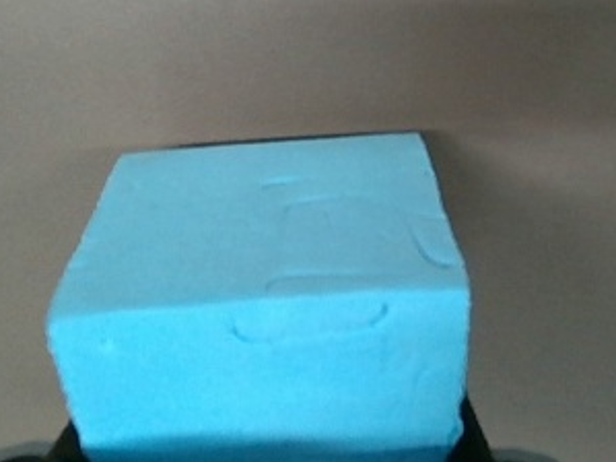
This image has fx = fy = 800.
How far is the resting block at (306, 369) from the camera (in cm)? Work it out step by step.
Physical span ≈ 5.9 cm
Edges: (62, 385), (467, 359)
Span in pixels = √((467 − 62)² + (385 − 359)²) = 406 px
Depth = focal length × physical span ÷ span in pixels = 800 × 5.9 ÷ 406 = 11.6 cm
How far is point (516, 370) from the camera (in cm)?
19.4
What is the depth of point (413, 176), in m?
0.147
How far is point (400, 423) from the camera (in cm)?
11.7
